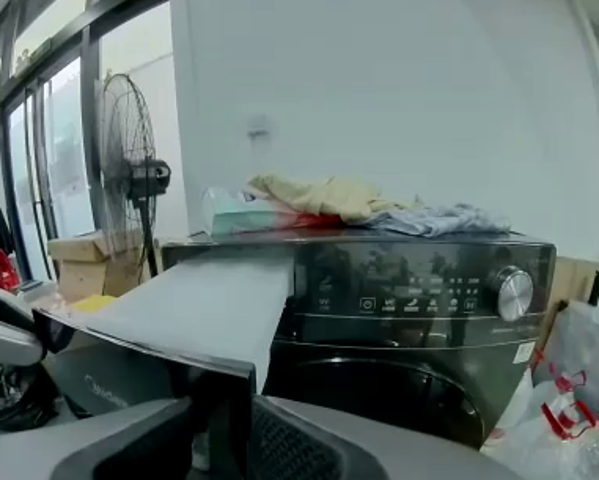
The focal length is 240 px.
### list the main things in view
Washing machine, pulled-out drawer, fan, cloths, cardboard box, plastic bags, glass doors, gripper

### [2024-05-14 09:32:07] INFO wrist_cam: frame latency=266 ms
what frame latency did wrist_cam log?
266 ms

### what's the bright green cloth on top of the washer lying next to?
No bright green cloth there; the cloths are pale yellow, red and light blue-grey.

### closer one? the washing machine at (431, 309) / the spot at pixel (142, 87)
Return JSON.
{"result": "washing machine at (431, 309)"}

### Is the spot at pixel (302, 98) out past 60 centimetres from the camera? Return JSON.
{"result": true}

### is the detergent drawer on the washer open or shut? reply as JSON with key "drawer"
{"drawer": "open"}

